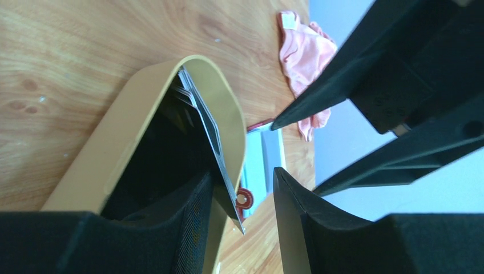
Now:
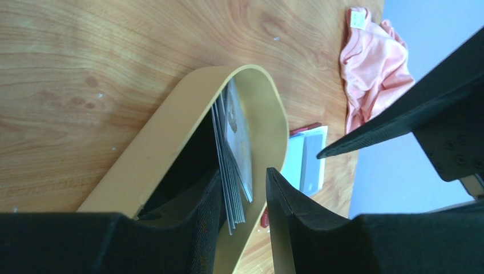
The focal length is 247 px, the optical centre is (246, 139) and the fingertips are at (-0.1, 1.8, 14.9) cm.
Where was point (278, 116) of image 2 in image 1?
[231, 107]
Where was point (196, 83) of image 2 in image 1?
[145, 77]
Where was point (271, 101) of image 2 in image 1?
[222, 93]
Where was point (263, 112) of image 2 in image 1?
[217, 106]
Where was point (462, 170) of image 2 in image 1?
[391, 120]
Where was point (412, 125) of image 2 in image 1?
[346, 90]
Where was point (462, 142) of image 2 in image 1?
[386, 97]
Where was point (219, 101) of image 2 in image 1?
[172, 90]
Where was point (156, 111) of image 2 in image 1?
[106, 113]
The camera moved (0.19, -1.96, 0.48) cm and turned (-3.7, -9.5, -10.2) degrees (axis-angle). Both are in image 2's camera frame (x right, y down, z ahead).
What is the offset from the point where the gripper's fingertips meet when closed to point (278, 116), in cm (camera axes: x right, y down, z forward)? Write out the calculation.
In image 1: (231, 107)
Lens distortion: small
With the camera's turn undone = (231, 107) rotated by (3.7, 9.5, 10.2) degrees = (279, 92)
Shift in y = 92 - 116 = -24 px
Pixels from centre = 92 - 139 = -47 px
Depth = (focal length * move down - pixels from centre * move ahead) / shift = (247 * (-1.96) - (-47) * 0.48) / (-24) = (-484.12 - (-22.56)) / (-24) = -461.56 / (-24) = 19.2 cm
Right of the camera = (x - centre x) * depth / focal length = (278 - 246) * 19.2 / 247 = 2.5 cm
Down from the camera = (y - centre y) * depth / focal length = (116 - 139) * 19.2 / 247 = -1.8 cm
Offset = (right, down, depth) - fingertips = (2.5, -1.8, 19.2) - (-0.1, 1.8, 14.9) = (2.6, -3.6, 4.3) cm
Between the fingers? no
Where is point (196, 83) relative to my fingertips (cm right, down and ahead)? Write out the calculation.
In image 1: (145, 77)
Lens distortion: small
With the camera's turn undone = (145, 77) rotated by (3.7, 9.5, 10.2) degrees = (202, 50)
Shift in y = 50 - 83 = -33 px
Pixels from centre = 50 - 139 = -89 px
Depth = (focal length * move down - pixels from centre * move ahead) / shift = (247 * (-1.96) - (-89) * 0.48) / (-33) = (-484.12 - (-42.72)) / (-33) = -441.4 / (-33) = 13.4 cm
Right of the camera = (x - centre x) * depth / focal length = (196 - 246) * 13.4 / 247 = -2.7 cm
Down from the camera = (y - centre y) * depth / focal length = (83 - 139) * 13.4 / 247 = -3.0 cm
Offset = (right, down, depth) - fingertips = (-2.7, -3.0, 13.4) - (-0.1, 1.8, 14.9) = (-2.6, -4.8, -1.5) cm
Between the fingers? no
